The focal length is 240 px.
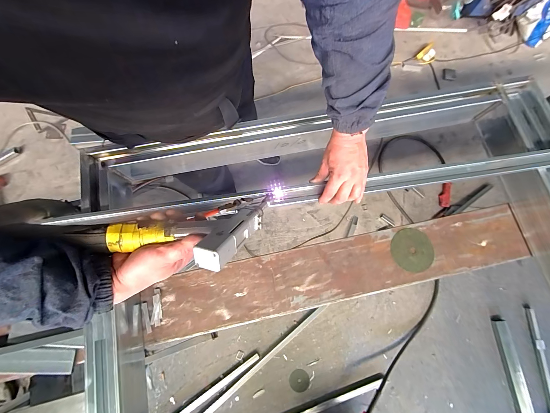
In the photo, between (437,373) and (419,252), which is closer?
(419,252)

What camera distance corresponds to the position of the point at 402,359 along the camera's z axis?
3.786 feet

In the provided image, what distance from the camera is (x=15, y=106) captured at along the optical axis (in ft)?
4.44

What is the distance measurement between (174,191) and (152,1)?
1.23m

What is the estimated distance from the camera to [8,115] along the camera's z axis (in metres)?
1.34

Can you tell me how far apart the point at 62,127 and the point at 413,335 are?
2.17 metres

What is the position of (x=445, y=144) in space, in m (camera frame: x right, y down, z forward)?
(1.021, -0.368, 1.420)

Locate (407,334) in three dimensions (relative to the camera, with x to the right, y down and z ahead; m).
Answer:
(0.649, 0.630, 1.166)

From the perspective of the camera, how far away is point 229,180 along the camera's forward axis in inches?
44.57

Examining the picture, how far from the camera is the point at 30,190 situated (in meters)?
1.27

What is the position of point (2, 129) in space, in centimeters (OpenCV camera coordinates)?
(-152.4, -43.0, 132.7)

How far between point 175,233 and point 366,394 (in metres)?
1.23

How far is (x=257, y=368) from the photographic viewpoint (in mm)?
1107

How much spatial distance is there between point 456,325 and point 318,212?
34.18 inches

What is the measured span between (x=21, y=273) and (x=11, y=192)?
152.2 cm

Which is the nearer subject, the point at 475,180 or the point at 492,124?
the point at 492,124

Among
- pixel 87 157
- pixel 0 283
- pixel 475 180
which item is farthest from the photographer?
pixel 475 180

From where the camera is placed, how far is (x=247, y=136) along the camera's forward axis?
58.4cm

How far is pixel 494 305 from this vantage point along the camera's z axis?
1.19 metres

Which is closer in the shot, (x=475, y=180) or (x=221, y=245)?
(x=221, y=245)

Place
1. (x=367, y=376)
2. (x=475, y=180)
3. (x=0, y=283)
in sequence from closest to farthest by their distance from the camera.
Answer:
(x=0, y=283), (x=367, y=376), (x=475, y=180)

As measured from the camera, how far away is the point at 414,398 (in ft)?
3.62

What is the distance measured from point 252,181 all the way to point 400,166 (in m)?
0.84
